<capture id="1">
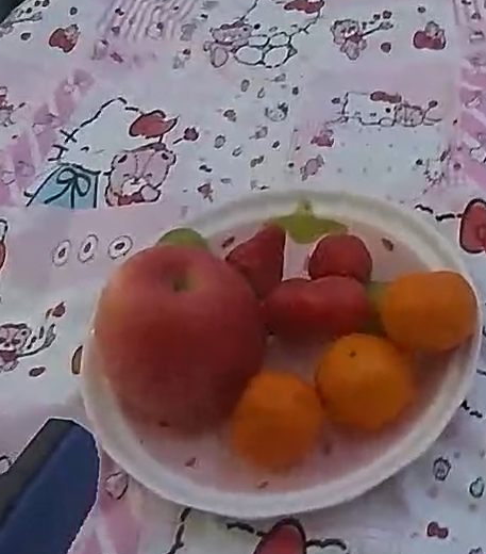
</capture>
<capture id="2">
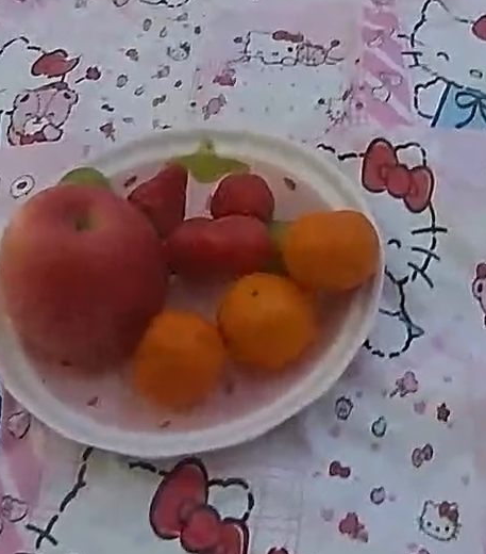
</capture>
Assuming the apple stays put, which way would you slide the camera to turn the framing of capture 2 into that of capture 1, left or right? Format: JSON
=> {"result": "left"}
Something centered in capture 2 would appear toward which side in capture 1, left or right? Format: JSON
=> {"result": "right"}
